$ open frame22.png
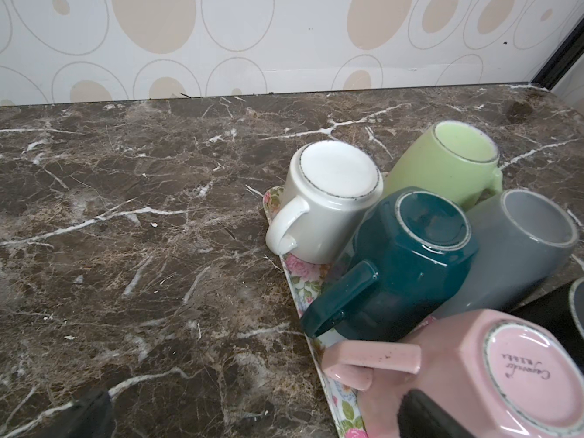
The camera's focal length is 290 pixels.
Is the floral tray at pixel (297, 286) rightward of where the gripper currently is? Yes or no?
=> Yes.
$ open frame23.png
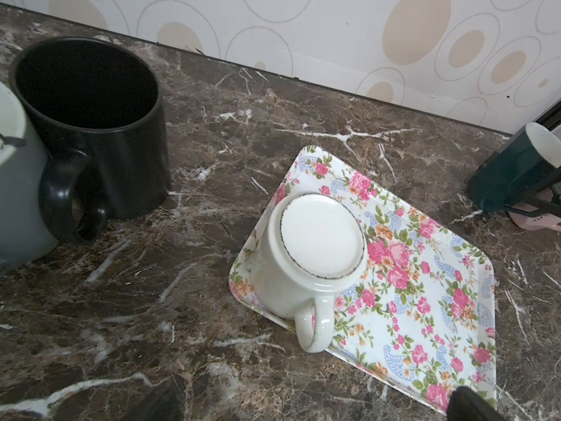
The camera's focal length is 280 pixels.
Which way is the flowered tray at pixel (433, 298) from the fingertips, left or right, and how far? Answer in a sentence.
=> Laterally, the flowered tray at pixel (433, 298) lies away from the gripper tips by 148 millimetres to the right.
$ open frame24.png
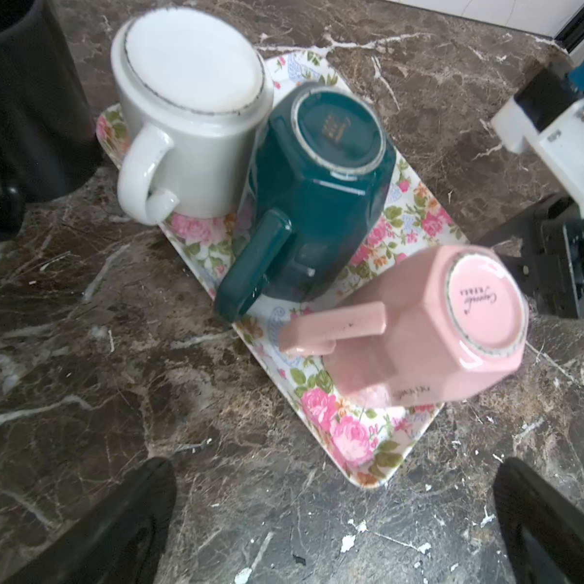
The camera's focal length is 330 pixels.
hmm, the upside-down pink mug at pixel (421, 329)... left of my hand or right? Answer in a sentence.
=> Relative to my fingers, the upside-down pink mug at pixel (421, 329) is on my right.
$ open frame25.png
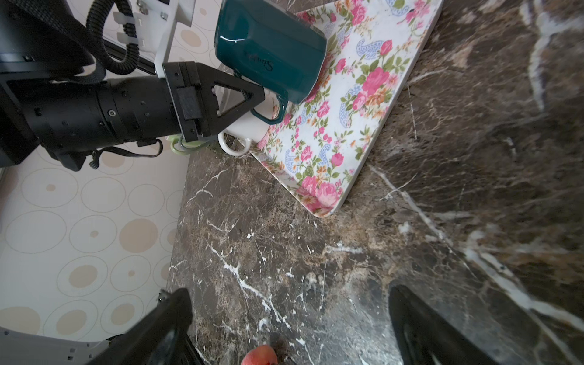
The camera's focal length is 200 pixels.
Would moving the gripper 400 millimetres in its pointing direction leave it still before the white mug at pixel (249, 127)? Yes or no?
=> No.
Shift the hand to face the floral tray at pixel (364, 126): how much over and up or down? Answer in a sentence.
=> The horizontal and vertical correction to target the floral tray at pixel (364, 126) is 73 millimetres to the right and 42 millimetres up.
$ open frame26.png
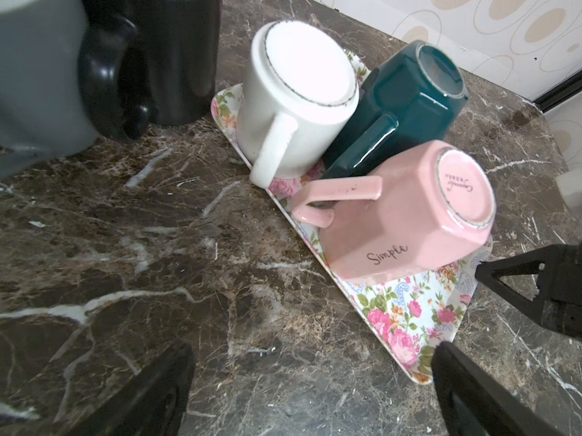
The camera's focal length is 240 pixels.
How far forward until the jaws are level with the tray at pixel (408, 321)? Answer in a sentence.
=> The gripper's remaining advance to be level with the tray at pixel (408, 321) is 104 millimetres.
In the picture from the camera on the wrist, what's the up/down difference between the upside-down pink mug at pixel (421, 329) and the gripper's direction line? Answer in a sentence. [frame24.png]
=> The vertical component of the upside-down pink mug at pixel (421, 329)'s offset from the gripper axis, in the wrist image, is 9 millimetres up.
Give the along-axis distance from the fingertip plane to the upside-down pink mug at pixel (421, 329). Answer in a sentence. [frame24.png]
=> The remaining forward travel before the fingers are even with the upside-down pink mug at pixel (421, 329) is 61 millimetres.
